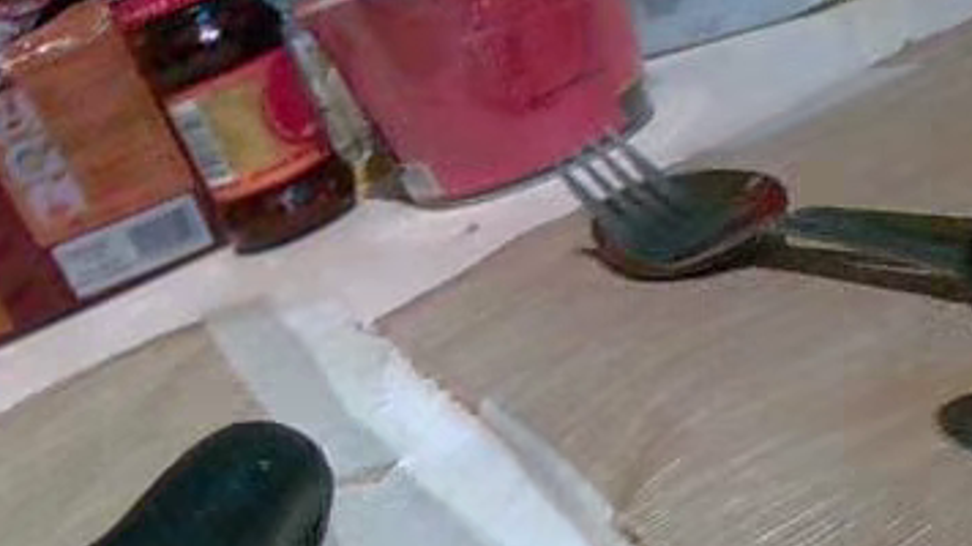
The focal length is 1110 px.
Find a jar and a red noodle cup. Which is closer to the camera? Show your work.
Jar: pixel (208, 42), depth ≈ 42.6 cm
Red noodle cup: pixel (487, 53), depth ≈ 37.5 cm
Compare the depths: 37.5 < 42.6
Closer: red noodle cup
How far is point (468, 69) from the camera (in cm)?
37.8
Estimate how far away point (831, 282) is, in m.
0.23
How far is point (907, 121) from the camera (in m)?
0.30
